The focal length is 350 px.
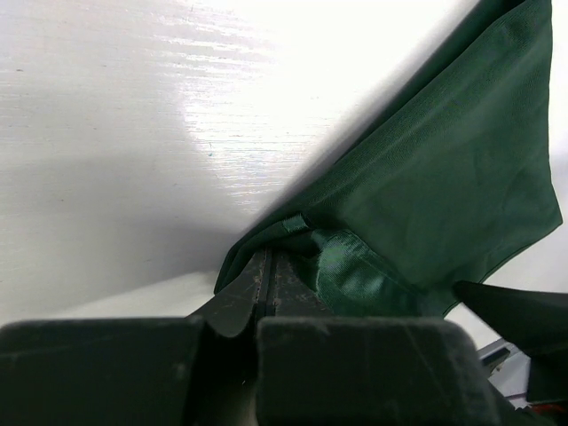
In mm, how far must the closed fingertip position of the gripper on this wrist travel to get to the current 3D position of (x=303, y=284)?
49

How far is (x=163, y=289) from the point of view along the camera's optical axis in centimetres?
14.0

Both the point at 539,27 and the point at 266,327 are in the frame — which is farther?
the point at 539,27

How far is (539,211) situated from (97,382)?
0.335 m

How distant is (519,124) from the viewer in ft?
0.648

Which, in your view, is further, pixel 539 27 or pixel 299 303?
pixel 539 27

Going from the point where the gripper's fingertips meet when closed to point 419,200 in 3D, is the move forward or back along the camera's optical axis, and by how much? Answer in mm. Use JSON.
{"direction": "forward", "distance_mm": 41}

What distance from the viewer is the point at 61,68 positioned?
3.31 inches

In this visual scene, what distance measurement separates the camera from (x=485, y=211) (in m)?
0.236

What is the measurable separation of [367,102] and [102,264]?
11.5 centimetres

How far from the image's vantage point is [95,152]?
9.8 cm

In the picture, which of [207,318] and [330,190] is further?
[330,190]

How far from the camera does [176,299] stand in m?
0.146

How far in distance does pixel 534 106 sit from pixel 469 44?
80 millimetres

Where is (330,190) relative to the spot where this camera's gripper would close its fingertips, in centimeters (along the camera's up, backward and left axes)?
(2.8, -0.2, -2.5)

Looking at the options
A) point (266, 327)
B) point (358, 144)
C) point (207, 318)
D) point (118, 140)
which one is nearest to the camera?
point (266, 327)

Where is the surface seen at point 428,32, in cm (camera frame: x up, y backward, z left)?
(7.1, -13.1, -5.4)

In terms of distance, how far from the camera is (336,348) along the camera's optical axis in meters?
0.032

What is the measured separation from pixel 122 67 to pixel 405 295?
217mm

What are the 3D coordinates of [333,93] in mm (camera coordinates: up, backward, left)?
(45, -126, -17)

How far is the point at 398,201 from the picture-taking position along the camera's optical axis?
0.182m

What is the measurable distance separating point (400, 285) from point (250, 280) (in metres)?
0.156

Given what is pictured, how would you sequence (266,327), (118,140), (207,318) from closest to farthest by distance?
(266,327), (207,318), (118,140)

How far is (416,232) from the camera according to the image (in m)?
0.207

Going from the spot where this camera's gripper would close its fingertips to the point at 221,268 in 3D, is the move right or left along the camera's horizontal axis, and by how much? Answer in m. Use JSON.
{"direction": "left", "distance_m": 0.022}

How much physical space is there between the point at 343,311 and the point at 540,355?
0.155 m

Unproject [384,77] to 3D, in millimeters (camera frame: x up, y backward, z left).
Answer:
(54, -133, -38)
